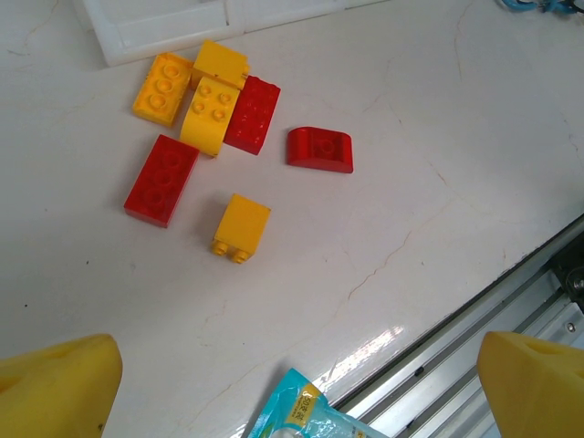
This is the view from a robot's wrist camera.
If you had to nudge the red lego at (152,200) out of the gripper's reach, which direction, left or right, in the camera frame would you nudge it? Answer: Left.
If the camera swivels sideways, in which direction, left or right, is the red lego at (152,200) lost before it is ever centred? Answer: Right.
In pixel coordinates where y counts downward from the top row, which of the red lego at (152,200) or the yellow brick at (161,95) has the larger y value? Answer: The red lego.
